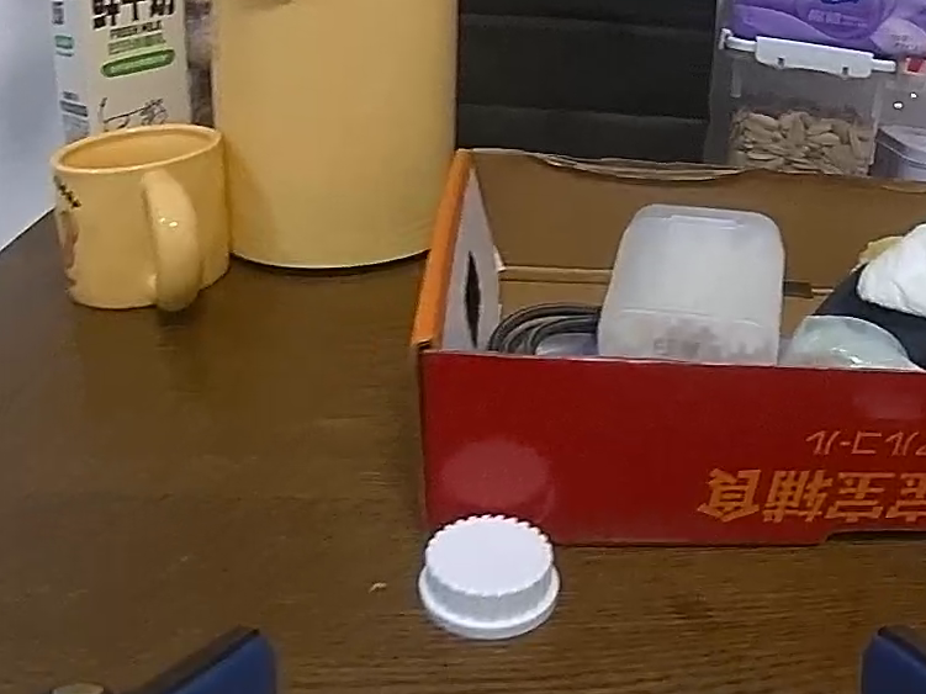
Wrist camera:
If you read the photo like a line of Hebrew text, does the red cardboard box at (835, 456) come after or before the middle?
Before
Which vertical edge of the frame is not the closest one to the red cardboard box at (835, 456), right or left?
Left
